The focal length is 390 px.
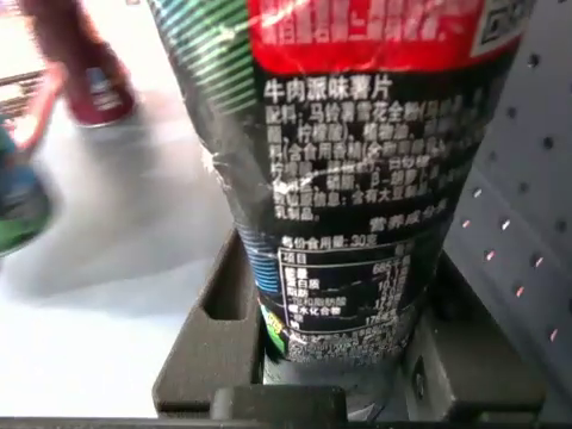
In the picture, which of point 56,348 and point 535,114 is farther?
point 56,348

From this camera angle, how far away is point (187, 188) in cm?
30.8

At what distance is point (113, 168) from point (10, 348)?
0.505ft

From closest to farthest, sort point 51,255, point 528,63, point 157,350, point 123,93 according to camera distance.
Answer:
point 528,63
point 157,350
point 51,255
point 123,93

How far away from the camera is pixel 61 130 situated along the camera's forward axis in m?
0.367

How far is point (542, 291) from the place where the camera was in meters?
0.183

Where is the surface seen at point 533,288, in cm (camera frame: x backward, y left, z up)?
(-18.9, -12.5, -3.7)

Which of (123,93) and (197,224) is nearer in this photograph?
(197,224)

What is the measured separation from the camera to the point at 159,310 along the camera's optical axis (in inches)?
9.41

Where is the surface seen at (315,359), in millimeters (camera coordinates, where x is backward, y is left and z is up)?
(-83, -6, -31)

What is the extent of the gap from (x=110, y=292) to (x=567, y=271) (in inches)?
9.87

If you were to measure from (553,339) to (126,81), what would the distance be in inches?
14.70

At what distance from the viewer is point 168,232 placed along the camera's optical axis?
0.279 metres

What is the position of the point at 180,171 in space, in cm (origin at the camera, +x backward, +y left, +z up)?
(-32.1, 8.6, 3.6)

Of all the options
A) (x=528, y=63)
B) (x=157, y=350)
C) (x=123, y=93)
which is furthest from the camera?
(x=123, y=93)

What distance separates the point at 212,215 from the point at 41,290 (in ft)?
0.391

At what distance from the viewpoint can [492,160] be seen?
0.208 meters

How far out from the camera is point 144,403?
0.665 feet

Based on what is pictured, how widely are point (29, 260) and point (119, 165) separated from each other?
10.2 cm

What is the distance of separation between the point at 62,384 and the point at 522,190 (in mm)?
260

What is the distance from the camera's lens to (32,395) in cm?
20.6

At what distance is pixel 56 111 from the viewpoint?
15.29 inches
